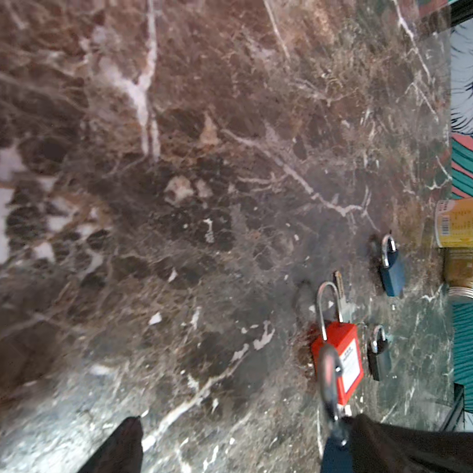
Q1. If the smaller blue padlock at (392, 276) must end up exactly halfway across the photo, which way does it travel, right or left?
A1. Left.

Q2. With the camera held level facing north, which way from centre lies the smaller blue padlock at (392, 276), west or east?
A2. East.

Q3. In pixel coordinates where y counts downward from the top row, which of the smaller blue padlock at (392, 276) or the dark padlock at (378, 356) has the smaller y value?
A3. The smaller blue padlock.

